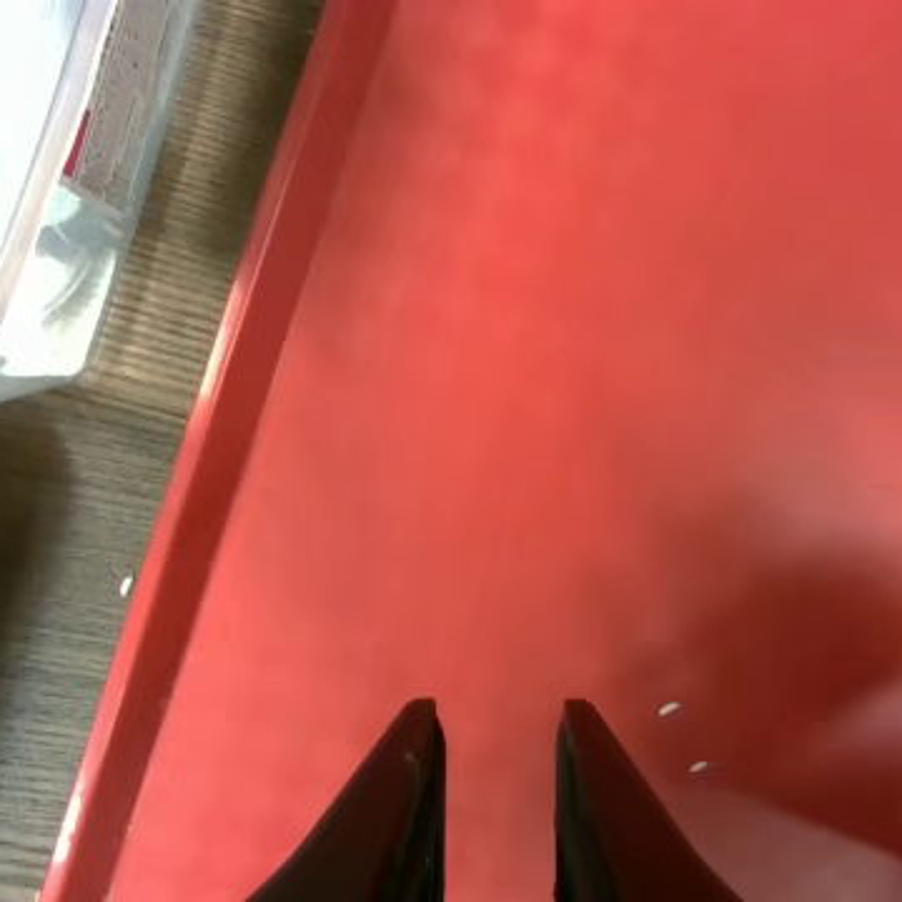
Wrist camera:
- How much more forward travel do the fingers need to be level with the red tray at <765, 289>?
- The red tray at <765, 289>: 6.6 in.
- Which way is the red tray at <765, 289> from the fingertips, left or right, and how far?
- For the red tray at <765, 289>: 3.0 in to the right.
